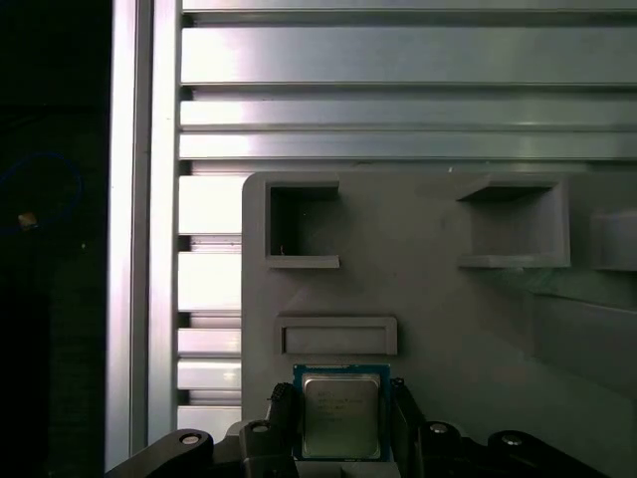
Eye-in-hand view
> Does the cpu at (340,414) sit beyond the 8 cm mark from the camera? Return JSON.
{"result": true}
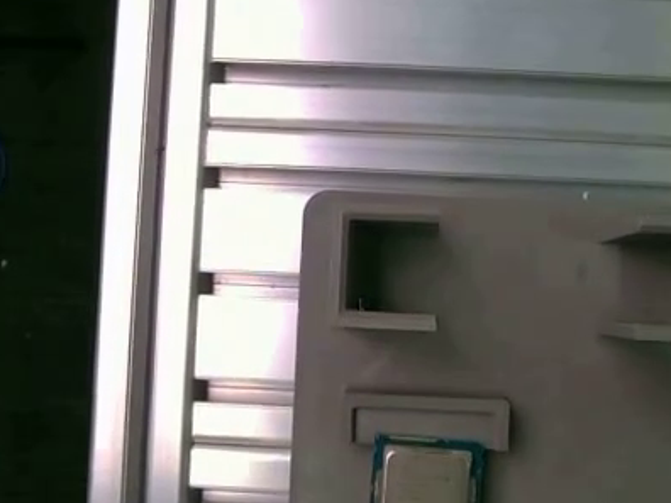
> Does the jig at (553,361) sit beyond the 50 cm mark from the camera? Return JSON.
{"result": false}
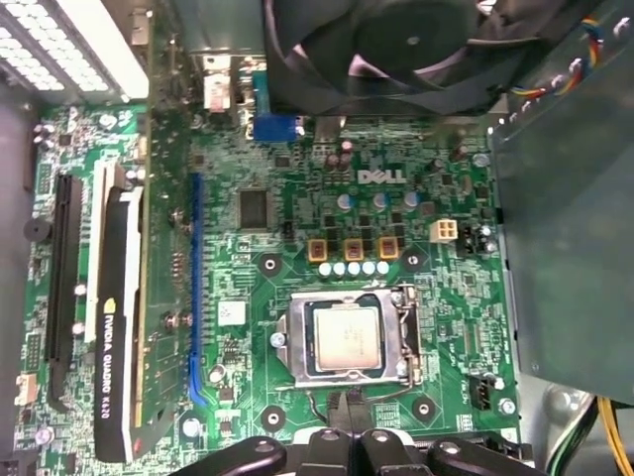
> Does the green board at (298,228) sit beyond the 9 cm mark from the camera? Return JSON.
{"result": true}
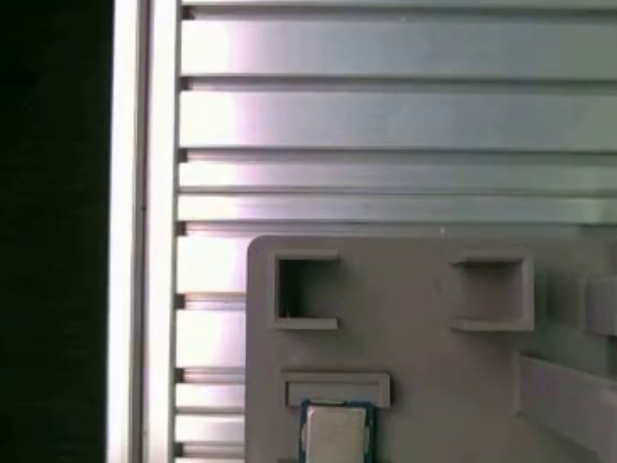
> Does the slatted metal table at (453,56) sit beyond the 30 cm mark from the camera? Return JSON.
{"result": true}
